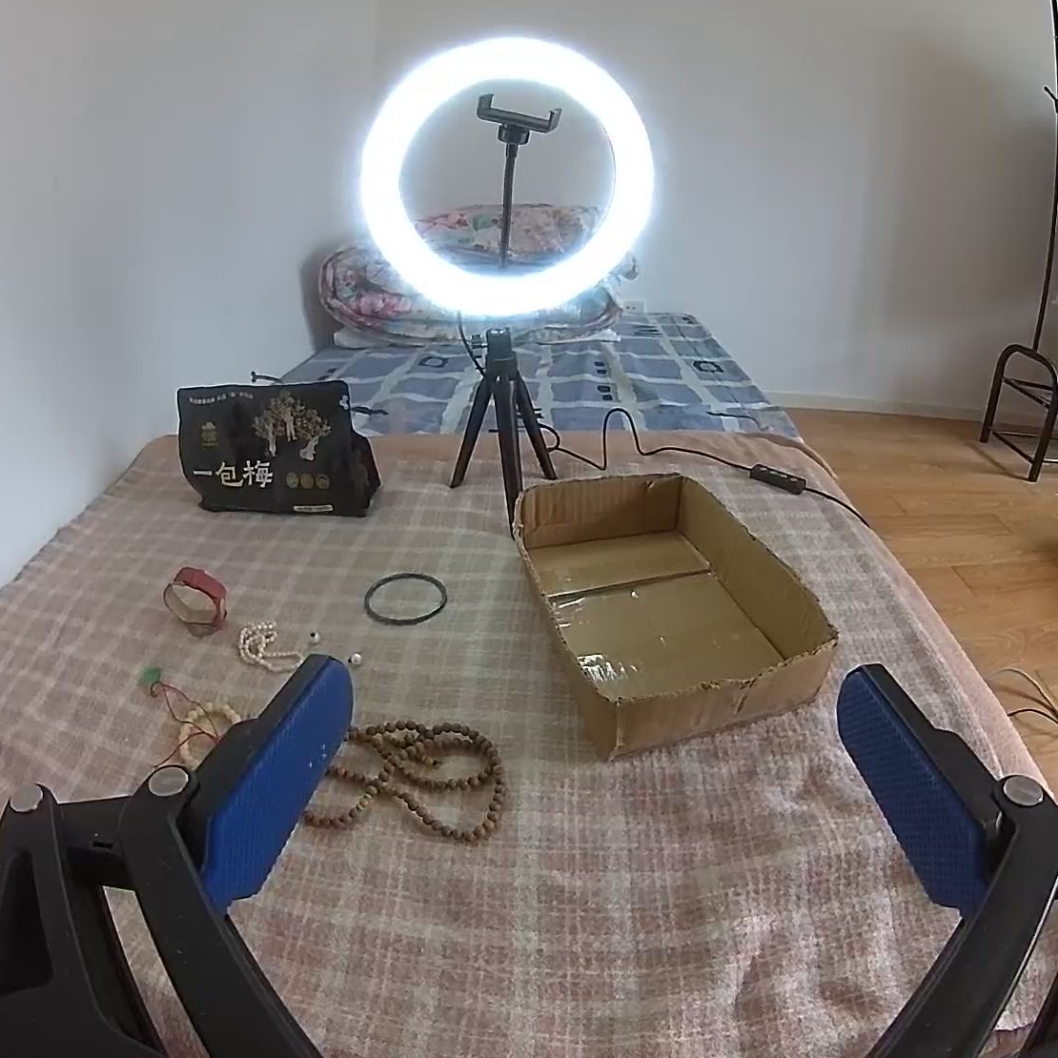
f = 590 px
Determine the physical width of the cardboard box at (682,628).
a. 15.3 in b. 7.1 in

b

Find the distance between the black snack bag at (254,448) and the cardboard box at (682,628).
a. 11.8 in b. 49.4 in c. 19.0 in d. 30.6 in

c

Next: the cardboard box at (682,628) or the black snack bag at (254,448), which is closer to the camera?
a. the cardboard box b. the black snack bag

a

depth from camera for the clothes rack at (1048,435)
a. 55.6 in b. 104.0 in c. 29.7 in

a

